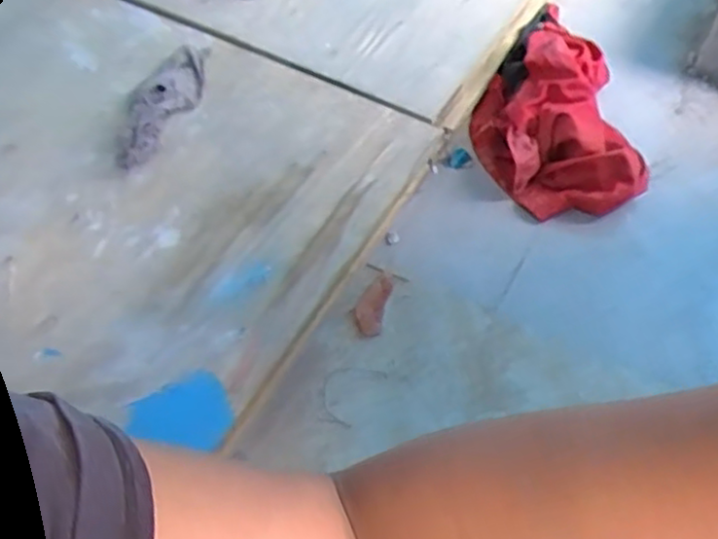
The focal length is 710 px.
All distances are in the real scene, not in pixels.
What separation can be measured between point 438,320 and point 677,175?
1.452 feet

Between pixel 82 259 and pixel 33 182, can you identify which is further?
pixel 33 182

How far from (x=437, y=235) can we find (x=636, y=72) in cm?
49.0

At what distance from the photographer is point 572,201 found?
99.9cm

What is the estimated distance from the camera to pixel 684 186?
1039mm

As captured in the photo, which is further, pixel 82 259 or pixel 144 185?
pixel 144 185

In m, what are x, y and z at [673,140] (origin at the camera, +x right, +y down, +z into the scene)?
(0.486, -0.199, 1.095)

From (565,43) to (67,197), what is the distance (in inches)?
29.57

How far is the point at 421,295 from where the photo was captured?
94.8cm

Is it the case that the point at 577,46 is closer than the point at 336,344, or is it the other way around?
the point at 336,344

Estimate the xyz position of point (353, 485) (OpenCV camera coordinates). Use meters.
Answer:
(-0.002, 0.082, 0.270)

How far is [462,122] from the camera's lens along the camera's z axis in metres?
1.074

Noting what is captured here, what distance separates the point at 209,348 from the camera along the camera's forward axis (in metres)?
0.789

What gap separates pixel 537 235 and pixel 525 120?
0.167 metres

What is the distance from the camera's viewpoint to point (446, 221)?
1.019m

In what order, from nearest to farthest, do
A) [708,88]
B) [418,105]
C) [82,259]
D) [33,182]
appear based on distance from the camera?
[82,259], [33,182], [418,105], [708,88]

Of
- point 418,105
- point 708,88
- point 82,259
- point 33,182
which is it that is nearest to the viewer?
point 82,259

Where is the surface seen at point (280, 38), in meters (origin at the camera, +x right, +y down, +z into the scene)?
(-0.115, -0.339, 1.039)

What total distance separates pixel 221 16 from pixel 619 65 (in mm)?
663

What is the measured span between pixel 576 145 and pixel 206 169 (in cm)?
50.8

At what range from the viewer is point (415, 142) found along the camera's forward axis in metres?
0.950

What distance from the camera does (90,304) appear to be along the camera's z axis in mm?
802

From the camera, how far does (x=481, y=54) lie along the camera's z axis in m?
1.057
